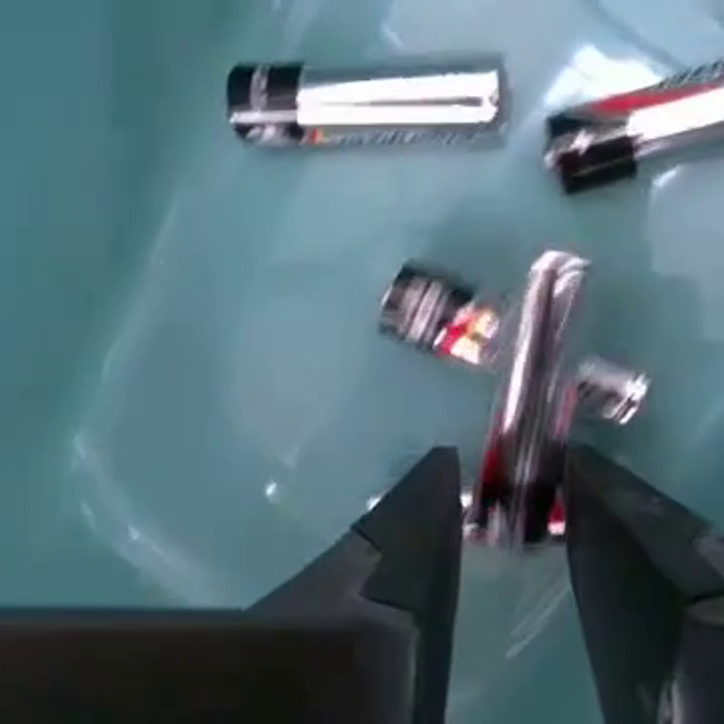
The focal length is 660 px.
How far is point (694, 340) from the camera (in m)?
0.124
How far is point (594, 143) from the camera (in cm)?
11.1
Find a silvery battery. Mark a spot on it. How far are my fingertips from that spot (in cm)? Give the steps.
Where the fingertips would meet: at (506, 481), depth ≈ 10.9 cm
Silvery battery: at (423, 101), depth ≈ 11.1 cm
Ahead = object depth − fingertip depth = 11.1 − 10.9 = 0.2 cm
Right of the fingertips ≈ -1.4 cm
Down from the fingertips ≈ -6.4 cm
Distance = √(ahead² + right² + down²) = √(0.2² + (-1.4)² + (-6.4)²) = 6.6 cm
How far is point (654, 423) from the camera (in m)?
0.129
